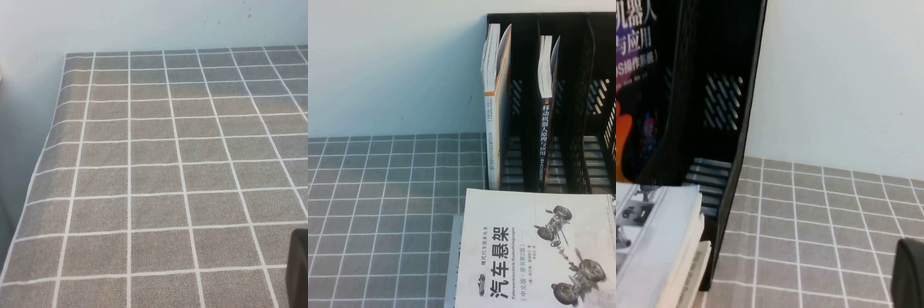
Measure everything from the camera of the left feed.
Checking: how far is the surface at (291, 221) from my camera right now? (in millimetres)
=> 323 millimetres.
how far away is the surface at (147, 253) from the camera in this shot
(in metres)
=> 0.30 metres.
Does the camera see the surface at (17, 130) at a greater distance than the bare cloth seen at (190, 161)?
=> Yes.
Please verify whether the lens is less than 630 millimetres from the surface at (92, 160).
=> Yes.
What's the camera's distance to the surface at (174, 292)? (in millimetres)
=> 277 millimetres.
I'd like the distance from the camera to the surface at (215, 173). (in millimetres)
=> 374 millimetres.
